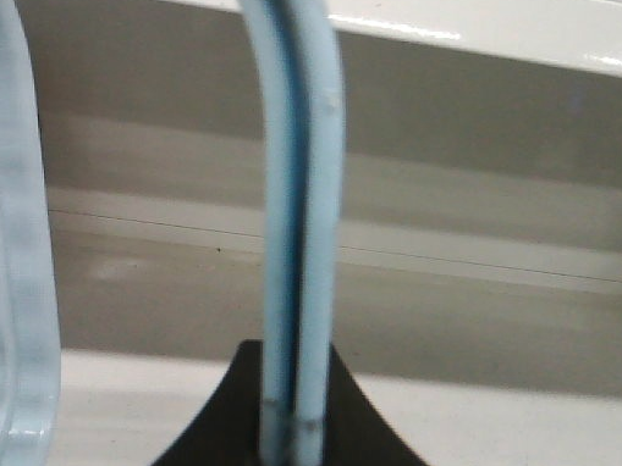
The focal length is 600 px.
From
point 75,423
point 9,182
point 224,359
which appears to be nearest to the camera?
point 9,182

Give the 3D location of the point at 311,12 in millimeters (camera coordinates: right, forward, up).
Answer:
(0, 77, 28)

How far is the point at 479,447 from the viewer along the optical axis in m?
0.416

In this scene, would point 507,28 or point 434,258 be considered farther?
point 434,258

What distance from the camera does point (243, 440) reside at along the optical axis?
8.0cm

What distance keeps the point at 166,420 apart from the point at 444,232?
0.396m

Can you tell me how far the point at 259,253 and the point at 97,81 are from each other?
0.219 metres

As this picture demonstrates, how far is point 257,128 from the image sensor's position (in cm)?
60.5

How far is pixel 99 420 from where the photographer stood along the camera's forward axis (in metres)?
0.359

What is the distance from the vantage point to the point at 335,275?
23.39 inches

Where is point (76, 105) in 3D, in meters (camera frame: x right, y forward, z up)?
(-0.216, 0.547, 0.118)

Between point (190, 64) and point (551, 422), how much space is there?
42.7 centimetres

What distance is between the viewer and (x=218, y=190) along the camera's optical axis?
62.3 cm

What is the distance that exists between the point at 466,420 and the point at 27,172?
34.5cm

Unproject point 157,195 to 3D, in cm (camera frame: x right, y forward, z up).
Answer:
(-16.3, 62.9, 3.9)

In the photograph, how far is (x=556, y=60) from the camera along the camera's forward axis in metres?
0.258

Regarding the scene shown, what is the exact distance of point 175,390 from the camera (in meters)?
0.399

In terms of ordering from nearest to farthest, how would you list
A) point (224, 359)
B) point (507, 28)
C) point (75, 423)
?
point (507, 28)
point (75, 423)
point (224, 359)

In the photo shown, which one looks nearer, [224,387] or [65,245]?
[224,387]

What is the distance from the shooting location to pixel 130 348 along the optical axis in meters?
0.431

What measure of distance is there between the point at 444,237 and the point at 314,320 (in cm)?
60.3

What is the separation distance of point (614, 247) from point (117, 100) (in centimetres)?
55.7

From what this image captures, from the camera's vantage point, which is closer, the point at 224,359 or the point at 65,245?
the point at 224,359
